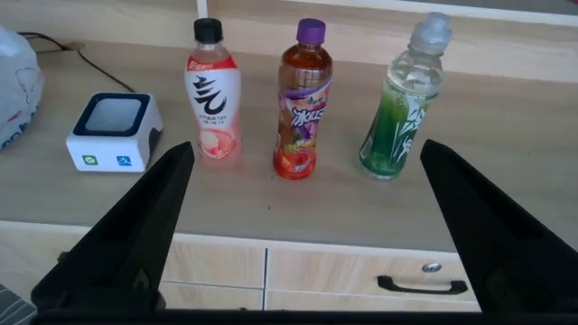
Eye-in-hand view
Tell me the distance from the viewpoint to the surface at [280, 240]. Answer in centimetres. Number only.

36.0

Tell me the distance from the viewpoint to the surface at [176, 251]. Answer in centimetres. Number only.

37.0

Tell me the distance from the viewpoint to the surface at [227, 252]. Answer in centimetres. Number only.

37.1

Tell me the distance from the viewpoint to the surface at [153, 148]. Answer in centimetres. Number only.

44.3

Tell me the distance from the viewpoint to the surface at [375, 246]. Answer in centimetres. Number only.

36.3

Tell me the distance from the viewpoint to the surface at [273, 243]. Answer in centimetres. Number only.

36.1

